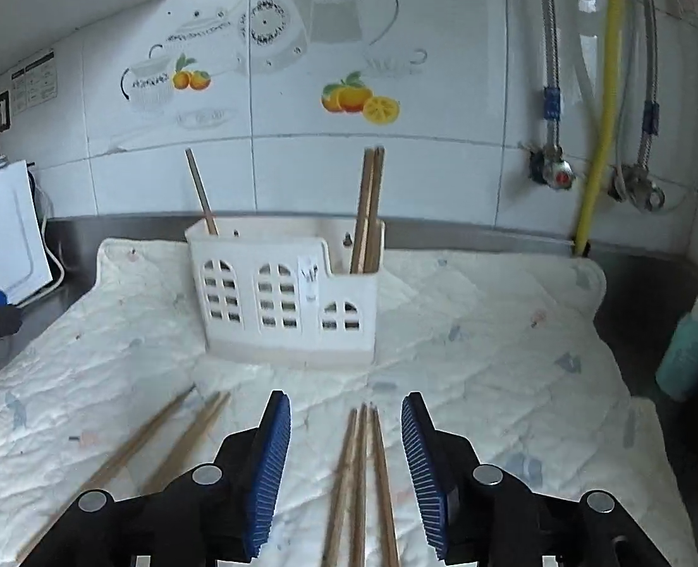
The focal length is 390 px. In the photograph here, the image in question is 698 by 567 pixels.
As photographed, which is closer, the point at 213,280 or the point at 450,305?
the point at 213,280

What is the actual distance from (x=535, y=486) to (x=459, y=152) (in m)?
0.388

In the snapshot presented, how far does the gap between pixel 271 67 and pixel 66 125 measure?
42.4 cm

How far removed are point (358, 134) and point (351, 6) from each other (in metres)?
0.177

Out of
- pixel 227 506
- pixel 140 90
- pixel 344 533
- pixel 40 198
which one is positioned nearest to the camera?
pixel 227 506

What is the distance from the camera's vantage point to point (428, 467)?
83 millimetres

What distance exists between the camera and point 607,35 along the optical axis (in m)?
0.304

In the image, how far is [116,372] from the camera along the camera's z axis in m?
0.380

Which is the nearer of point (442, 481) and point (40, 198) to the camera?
point (442, 481)

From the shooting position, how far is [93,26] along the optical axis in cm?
44.7

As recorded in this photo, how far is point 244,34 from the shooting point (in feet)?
1.437

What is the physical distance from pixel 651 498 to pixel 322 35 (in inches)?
24.21

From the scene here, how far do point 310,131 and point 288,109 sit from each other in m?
0.044

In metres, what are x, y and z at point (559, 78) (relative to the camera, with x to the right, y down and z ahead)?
(0.264, -0.261, 0.389)

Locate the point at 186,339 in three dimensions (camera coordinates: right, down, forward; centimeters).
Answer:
(-20.0, 6.8, 44.7)

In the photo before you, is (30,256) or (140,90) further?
(30,256)

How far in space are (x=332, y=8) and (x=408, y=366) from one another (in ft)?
1.475

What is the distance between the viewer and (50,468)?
0.812 feet

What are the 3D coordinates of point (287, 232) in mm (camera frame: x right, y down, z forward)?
(-66, -54, 412)

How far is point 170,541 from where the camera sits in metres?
0.053

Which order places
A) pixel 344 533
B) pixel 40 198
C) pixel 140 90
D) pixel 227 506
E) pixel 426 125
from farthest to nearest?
pixel 40 198, pixel 140 90, pixel 426 125, pixel 344 533, pixel 227 506

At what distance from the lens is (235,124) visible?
19.61 inches

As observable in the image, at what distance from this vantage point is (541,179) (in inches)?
17.44
